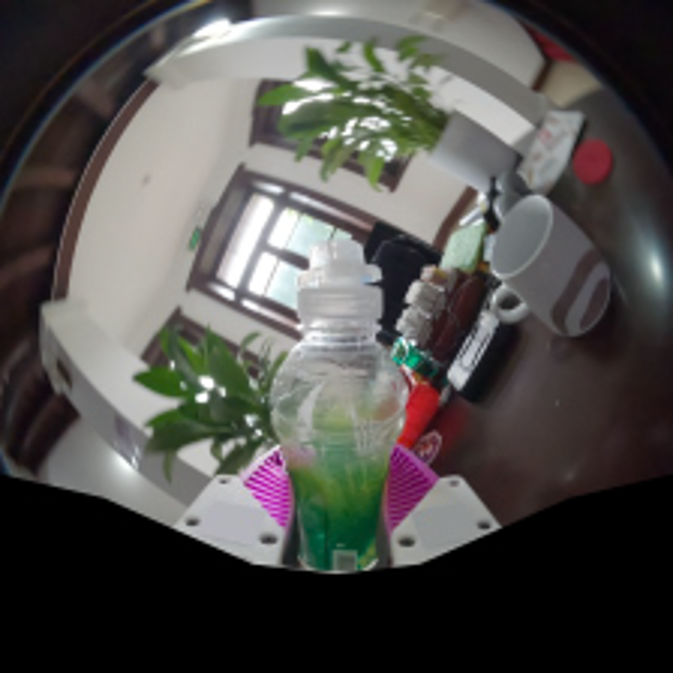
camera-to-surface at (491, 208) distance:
29.3 cm
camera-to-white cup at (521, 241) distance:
17.7 cm
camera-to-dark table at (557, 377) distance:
16.4 cm
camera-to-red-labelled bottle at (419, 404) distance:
34.4 cm
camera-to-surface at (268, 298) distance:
372.5 cm
